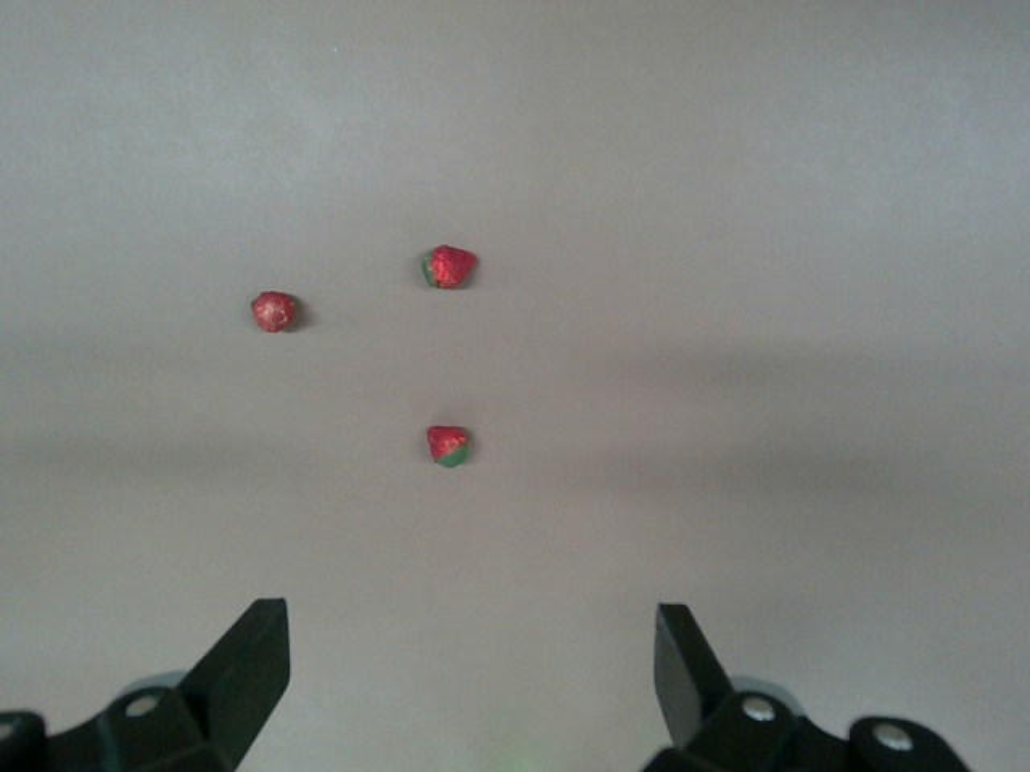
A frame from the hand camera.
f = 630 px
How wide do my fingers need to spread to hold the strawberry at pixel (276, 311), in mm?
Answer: 34 millimetres wide.
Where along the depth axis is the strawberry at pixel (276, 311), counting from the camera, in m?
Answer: 0.477 metres from the camera.
